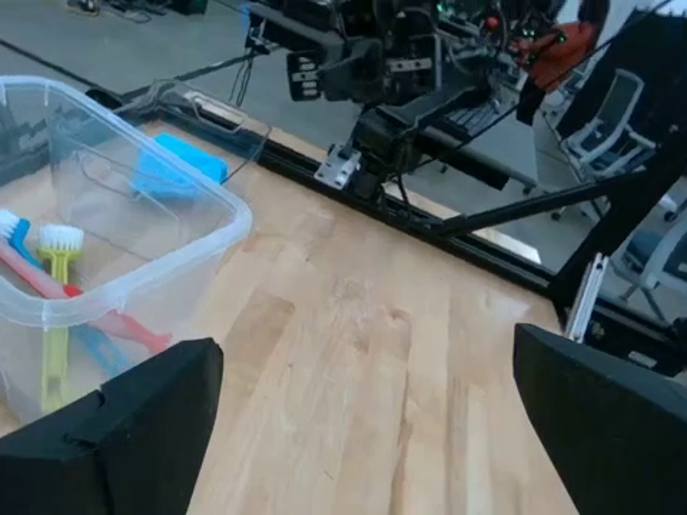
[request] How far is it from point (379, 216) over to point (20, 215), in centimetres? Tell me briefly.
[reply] approx 49.1 centimeters
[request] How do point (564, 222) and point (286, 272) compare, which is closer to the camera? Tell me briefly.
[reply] Point (286, 272) is nearer the lens.
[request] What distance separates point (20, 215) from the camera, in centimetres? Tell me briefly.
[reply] Looks like 46.2 centimeters.
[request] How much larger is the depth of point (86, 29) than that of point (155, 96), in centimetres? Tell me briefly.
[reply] The gap is 254.0 centimeters.
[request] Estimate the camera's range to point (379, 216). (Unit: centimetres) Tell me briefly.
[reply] Roughly 75.5 centimeters.
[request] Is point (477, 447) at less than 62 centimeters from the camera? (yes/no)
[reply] Yes
